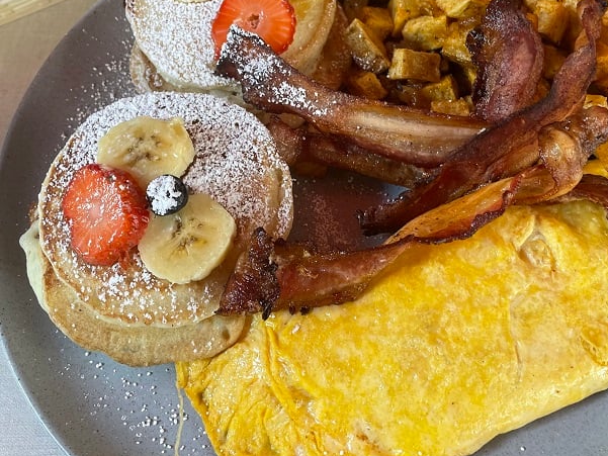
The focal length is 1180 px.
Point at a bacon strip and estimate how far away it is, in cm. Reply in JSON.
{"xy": [438, 223], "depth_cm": 43.1}
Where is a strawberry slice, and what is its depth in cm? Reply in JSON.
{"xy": [104, 213], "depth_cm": 42.2}
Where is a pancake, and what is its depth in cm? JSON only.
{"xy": [128, 283], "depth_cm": 42.7}
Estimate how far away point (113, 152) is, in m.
0.441
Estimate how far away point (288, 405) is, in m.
0.416
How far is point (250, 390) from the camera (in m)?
0.423
